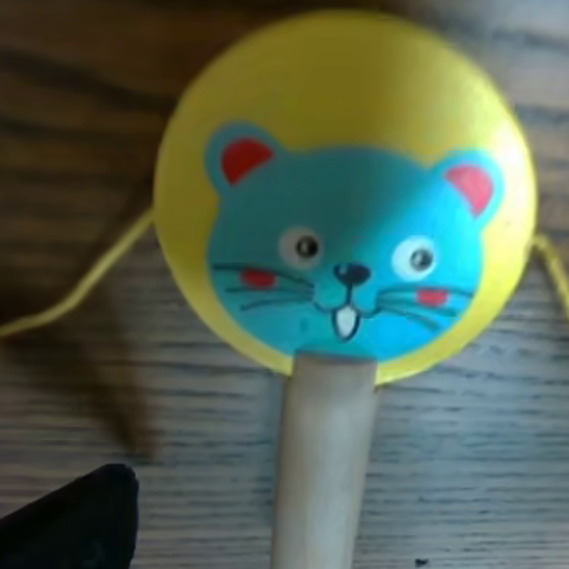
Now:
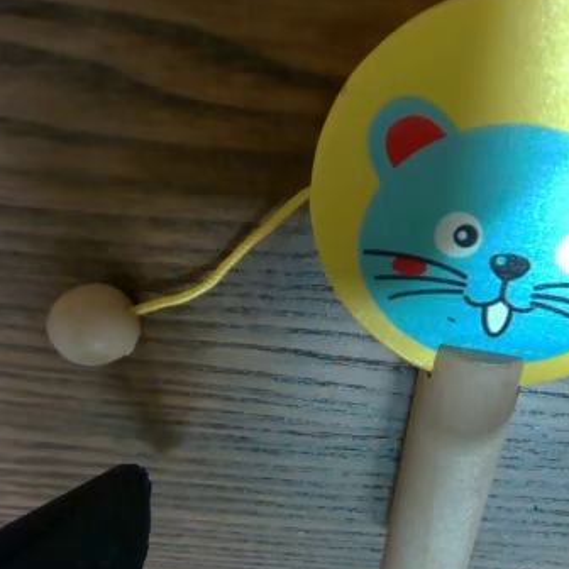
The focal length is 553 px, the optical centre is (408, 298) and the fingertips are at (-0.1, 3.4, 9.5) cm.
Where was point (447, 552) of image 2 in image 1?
[326, 549]
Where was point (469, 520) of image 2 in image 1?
[344, 516]
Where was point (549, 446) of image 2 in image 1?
[426, 439]
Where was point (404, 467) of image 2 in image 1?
[281, 470]
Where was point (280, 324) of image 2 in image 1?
[151, 339]
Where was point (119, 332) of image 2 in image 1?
out of view
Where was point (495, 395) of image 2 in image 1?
[353, 395]
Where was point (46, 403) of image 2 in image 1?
out of view
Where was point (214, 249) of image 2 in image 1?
[71, 268]
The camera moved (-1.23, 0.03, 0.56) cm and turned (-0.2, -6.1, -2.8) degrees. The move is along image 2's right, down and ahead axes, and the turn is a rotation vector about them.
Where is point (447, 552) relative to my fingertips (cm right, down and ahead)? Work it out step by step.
In image 1: (326, 549)
Lens distortion: small
Without the rotation = (326, 549) rotated by (0.2, 6.1, 2.8) degrees = (374, 541)
Parallax in x = 374 − 447 = -73 px
Pixels from centre = 374 − 408 = -34 px
Depth = (focal length × move right − pixels from centre × move ahead) / parallax = (553 × (-1.23) − (-34) × 0.56) / (-73) = (-680.19 − (-19.04)) / (-73) = -661.15 / (-73) = 9.1 cm
Right of the camera = (x − centre x) × depth / focal length = (447 − 408) × 9.1 / 553 = 0.6 cm
Down from the camera = (y − centre y) × depth / focal length = (552 − 298) × 9.1 / 553 = 4.2 cm
Offset = (right, down, depth) − fingertips = (0.6, 4.2, 9.1) − (-0.1, 3.4, 9.5) = (0.7, 0.8, -0.4) cm
Between the fingers? yes
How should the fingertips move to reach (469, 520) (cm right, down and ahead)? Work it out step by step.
In image 1: (344, 516)
Lens distortion: small
Without the rotation = (344, 516) rotated by (0.2, 6.1, 2.8) degrees = (393, 510)
Parallax in x = 393 − 469 = -76 px
Pixels from centre = 393 − 408 = -15 px
Depth = (focal length × move right − pixels from centre × move ahead) / parallax = (553 × (-1.23) − (-15) × 0.56) / (-76) = (-680.19 − (-8.4)) / (-76) = -671.79 / (-76) = 8.8 cm
Right of the camera = (x − centre x) × depth / focal length = (469 − 408) × 8.8 / 553 = 1.0 cm
Down from the camera = (y − centre y) × depth / focal length = (520 − 298) × 8.8 / 553 = 3.5 cm
Offset = (right, down, depth) − fingertips = (1.0, 3.5, 8.8) − (-0.1, 3.4, 9.5) = (1.1, 0.1, -0.7) cm
Between the fingers? yes
